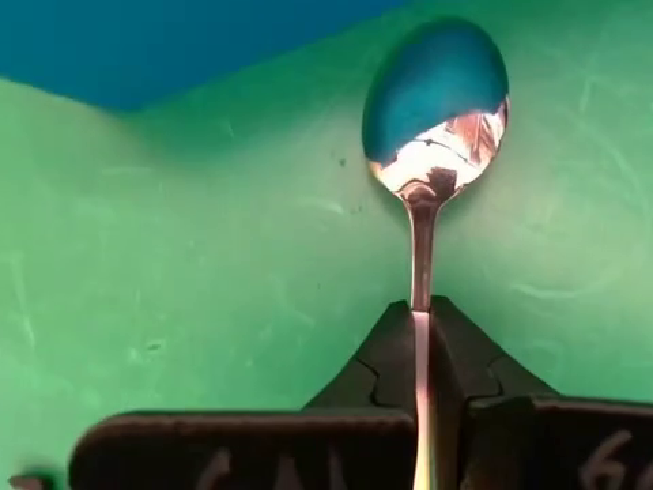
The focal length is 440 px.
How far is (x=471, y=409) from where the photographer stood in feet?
0.20

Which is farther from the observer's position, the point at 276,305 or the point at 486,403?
the point at 276,305

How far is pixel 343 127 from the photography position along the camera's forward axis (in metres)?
0.11

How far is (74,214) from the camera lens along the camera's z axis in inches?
4.96

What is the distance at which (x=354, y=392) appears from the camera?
0.203 feet

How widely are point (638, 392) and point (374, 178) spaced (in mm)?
82

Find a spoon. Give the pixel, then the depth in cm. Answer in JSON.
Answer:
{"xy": [434, 101], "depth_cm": 9.8}

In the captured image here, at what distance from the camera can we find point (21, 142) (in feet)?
0.43

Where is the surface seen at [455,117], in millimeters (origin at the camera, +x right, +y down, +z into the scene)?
(29, -29, 97)

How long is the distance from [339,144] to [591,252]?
0.221 feet

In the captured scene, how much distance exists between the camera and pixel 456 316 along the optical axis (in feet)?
0.30

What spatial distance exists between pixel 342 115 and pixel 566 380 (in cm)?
8.6

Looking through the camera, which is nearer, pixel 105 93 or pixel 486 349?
pixel 486 349

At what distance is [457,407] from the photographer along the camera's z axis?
6.6 centimetres

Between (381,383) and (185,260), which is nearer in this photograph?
(381,383)

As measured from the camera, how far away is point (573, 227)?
0.334 ft

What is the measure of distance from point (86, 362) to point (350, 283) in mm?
75

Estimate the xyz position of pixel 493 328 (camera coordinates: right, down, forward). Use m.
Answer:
(0.041, 0.021, 0.105)
